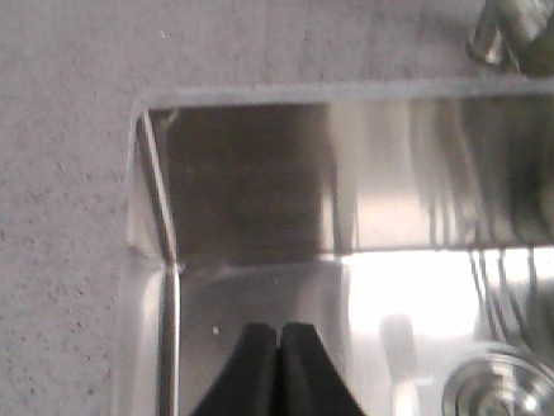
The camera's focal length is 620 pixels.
Could you estimate how far pixel (473, 195) is from the camera? Tell me briefly. Answer: The estimated depth of pixel (473, 195) from the camera is 57.7cm.
What's the depth to pixel (32, 407)? Tell me briefly. Answer: From where the picture was taken, pixel (32, 407) is about 30.0cm away.
How far off is pixel (83, 381) from pixel (183, 340)? Tell me briefly. Answer: Measured in 3D, the distance from pixel (183, 340) to pixel (83, 381) is 23.4cm.
